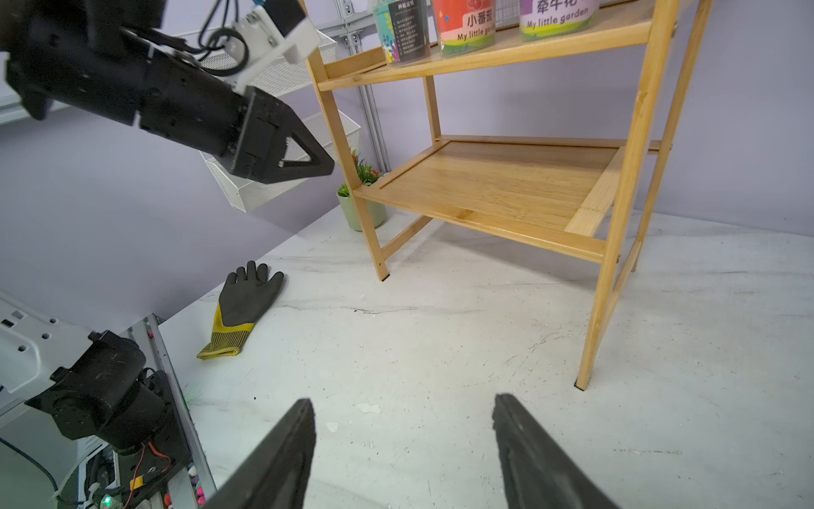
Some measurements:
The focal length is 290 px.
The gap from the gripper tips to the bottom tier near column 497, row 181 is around 0.327 m.
